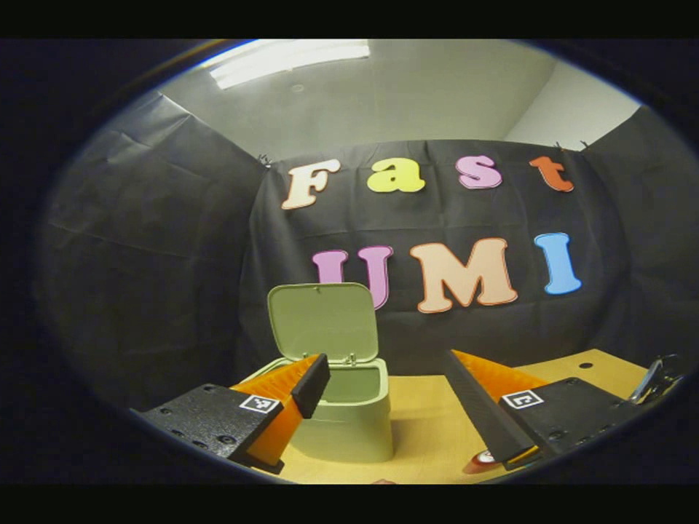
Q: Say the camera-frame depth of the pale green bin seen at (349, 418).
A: 21.9 centimeters
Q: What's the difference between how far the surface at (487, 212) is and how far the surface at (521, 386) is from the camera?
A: 64.9 centimeters
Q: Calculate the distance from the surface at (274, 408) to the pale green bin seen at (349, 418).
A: 21.2 centimeters
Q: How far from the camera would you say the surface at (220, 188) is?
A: 84.9 centimeters
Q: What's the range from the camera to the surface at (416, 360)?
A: 74.1 centimeters
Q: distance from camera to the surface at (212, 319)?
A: 74.0 centimeters
